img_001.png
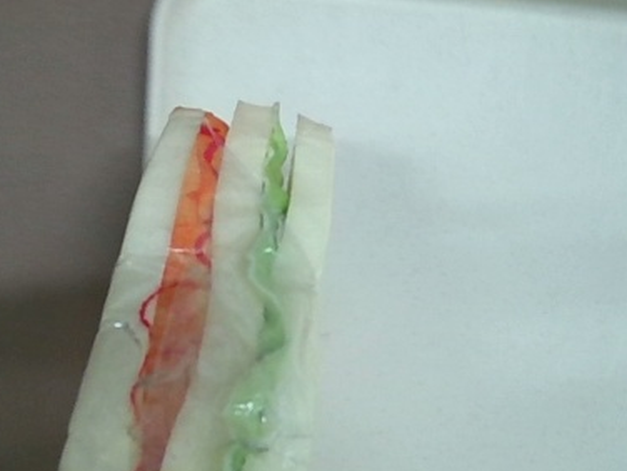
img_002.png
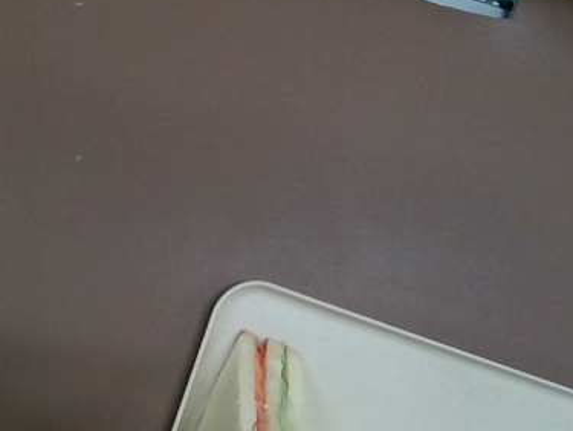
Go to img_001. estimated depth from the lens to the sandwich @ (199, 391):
106 mm
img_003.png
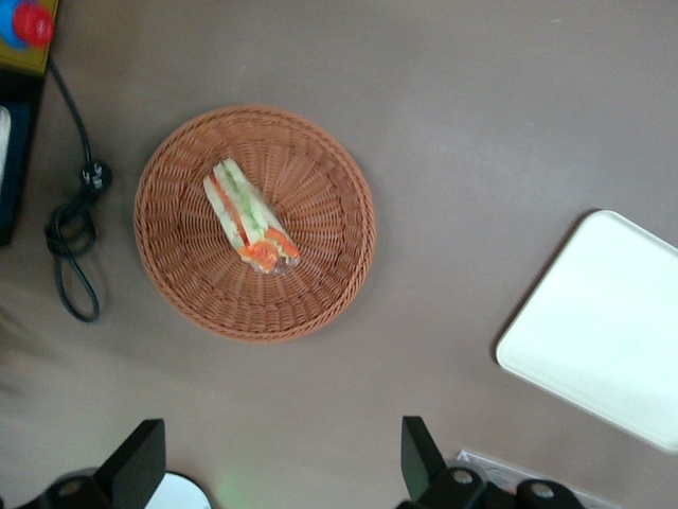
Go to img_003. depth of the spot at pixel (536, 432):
637 mm
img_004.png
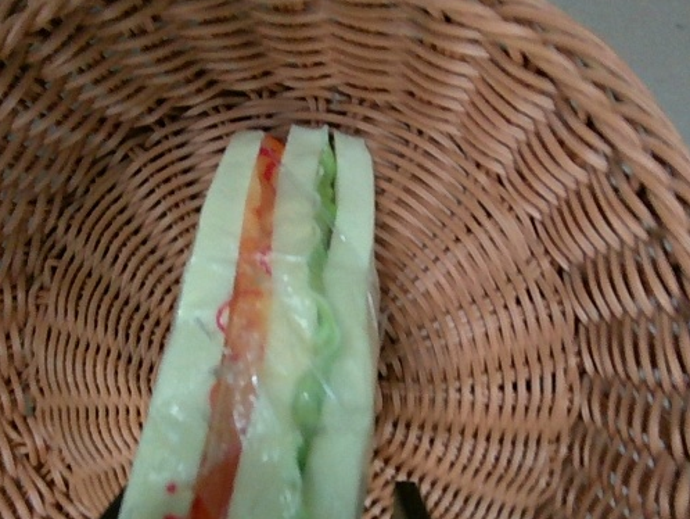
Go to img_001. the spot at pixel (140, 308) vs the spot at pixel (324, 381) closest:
The spot at pixel (140, 308)
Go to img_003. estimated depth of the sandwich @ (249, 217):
452 mm
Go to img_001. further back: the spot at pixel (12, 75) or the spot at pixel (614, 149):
The spot at pixel (614, 149)
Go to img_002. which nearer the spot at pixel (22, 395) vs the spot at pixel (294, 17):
The spot at pixel (22, 395)
